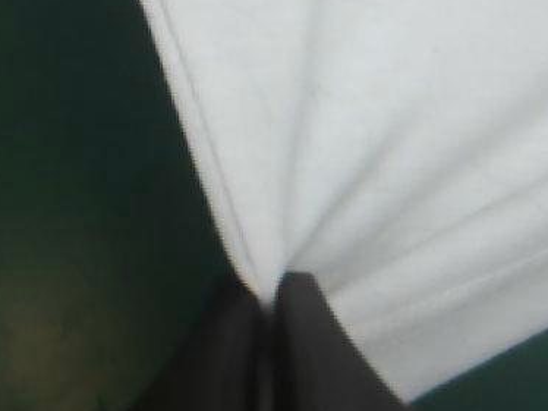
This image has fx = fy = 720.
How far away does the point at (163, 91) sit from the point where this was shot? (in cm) 21.4 cm
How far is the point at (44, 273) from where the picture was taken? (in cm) 21.9 cm
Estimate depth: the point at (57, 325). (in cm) 22.0 cm
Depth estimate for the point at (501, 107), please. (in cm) 19.8 cm
